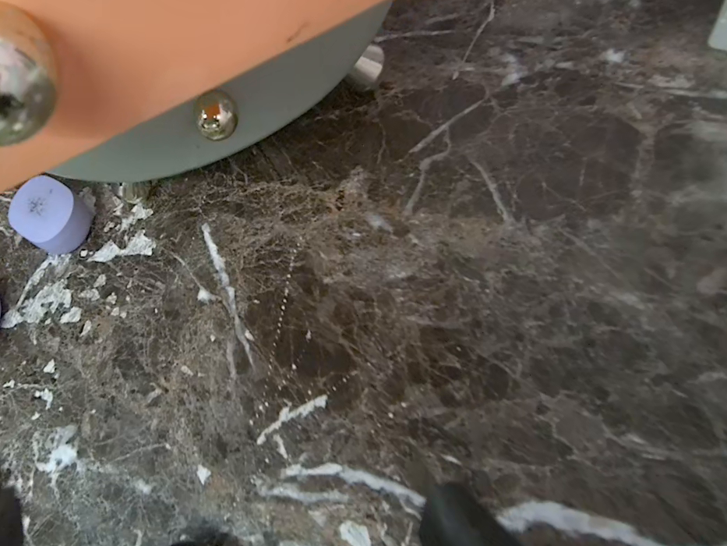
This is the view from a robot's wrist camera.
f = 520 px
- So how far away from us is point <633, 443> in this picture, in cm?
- ~22.9 centimetres
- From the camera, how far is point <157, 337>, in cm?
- ~27.5 centimetres
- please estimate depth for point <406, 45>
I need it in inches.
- ~12.4 inches
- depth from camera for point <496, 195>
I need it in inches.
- ~10.7 inches
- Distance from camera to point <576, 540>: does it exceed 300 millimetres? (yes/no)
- no
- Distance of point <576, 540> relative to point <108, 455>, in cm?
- ~20.2 centimetres
